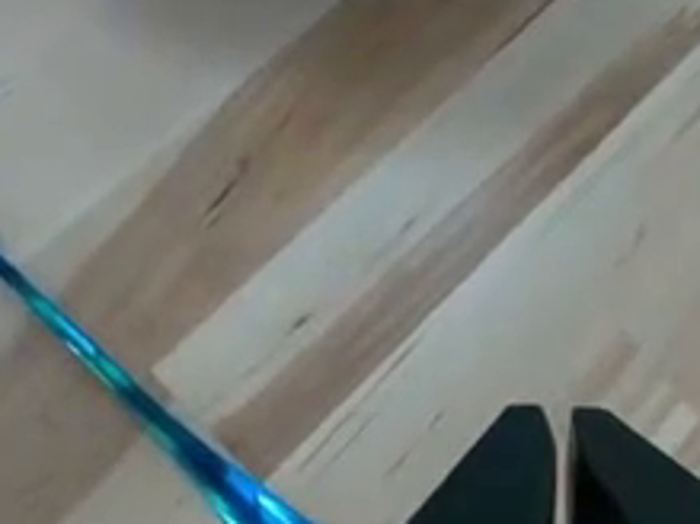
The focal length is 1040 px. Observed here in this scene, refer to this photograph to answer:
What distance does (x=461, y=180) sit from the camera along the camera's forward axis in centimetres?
32.3

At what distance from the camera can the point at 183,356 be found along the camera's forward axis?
29.7cm

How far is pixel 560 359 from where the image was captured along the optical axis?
0.32 m

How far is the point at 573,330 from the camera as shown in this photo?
0.32 m

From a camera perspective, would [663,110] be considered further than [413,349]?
Yes

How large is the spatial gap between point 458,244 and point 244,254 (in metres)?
0.07

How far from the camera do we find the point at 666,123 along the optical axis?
34.2 centimetres

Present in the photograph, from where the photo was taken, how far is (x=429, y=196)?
32.0 cm

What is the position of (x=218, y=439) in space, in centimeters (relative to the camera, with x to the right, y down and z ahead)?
(-3.5, 5.0, 29.5)

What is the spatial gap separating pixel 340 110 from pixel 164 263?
0.07 m

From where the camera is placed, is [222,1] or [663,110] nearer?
[222,1]

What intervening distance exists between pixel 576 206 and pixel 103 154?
0.475 ft

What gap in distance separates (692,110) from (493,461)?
28.6 cm

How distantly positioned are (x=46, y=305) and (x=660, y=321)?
7.36 inches

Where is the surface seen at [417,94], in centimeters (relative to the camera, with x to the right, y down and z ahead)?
(2.2, -5.2, 32.4)

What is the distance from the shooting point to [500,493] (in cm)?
8.0

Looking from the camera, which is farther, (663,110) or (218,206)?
(663,110)

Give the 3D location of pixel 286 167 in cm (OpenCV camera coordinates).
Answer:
(-1.8, -2.8, 31.1)

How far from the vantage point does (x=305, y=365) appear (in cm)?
30.4

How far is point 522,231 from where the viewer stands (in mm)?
325

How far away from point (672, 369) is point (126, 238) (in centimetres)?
17.5
